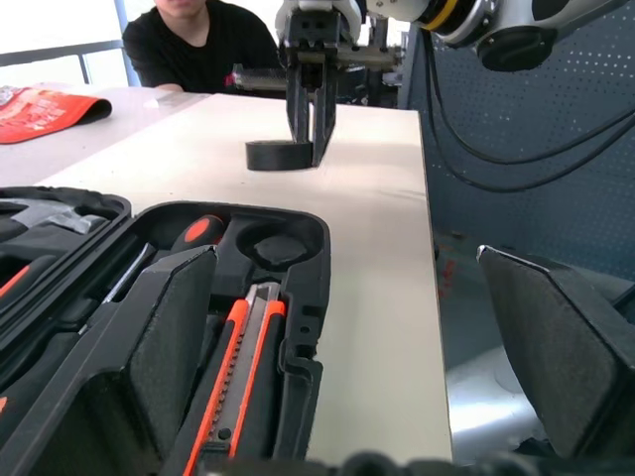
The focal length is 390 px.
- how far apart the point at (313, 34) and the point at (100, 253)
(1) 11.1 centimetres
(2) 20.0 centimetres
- (2) 20.0 centimetres
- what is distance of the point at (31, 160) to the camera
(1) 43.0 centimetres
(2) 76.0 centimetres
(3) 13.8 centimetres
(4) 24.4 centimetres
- (1) 43.0 centimetres
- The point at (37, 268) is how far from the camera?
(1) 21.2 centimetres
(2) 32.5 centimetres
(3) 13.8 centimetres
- (1) 21.2 centimetres
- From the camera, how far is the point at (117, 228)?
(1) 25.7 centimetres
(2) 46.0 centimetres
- (1) 25.7 centimetres
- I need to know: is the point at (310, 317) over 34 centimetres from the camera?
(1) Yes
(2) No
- (2) No
